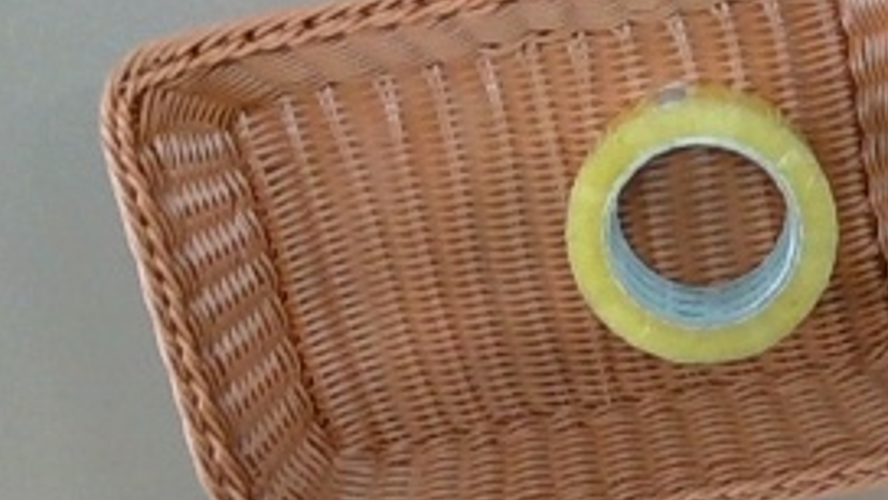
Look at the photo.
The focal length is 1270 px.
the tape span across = 11.2 cm
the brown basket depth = 57.0 cm
